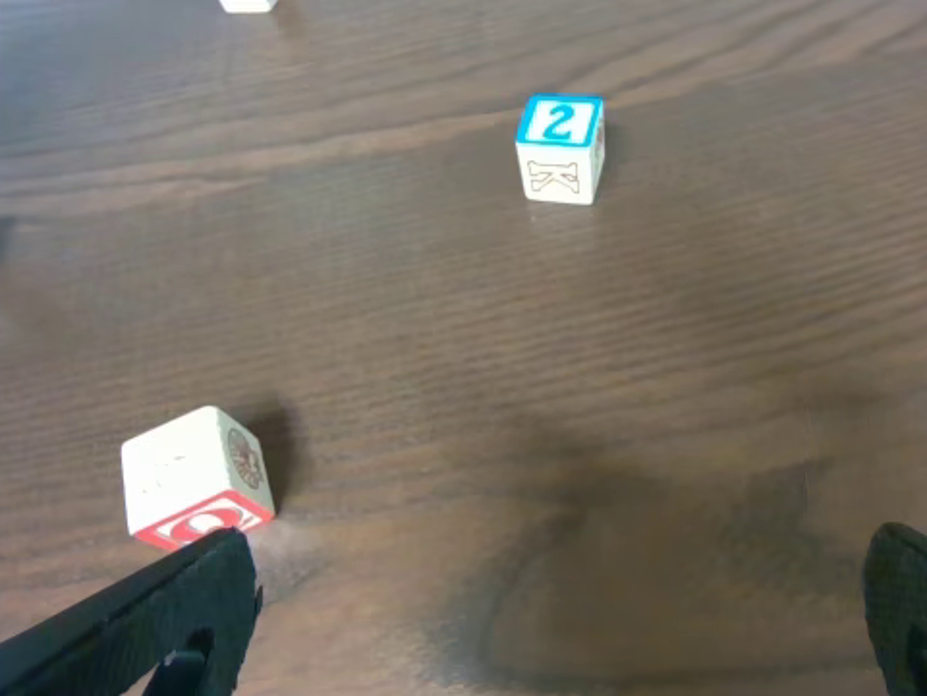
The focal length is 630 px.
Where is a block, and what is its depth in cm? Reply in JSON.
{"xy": [562, 116], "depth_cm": 24.1}
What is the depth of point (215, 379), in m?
0.232
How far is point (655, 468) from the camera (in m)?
0.197
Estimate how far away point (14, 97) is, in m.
0.345
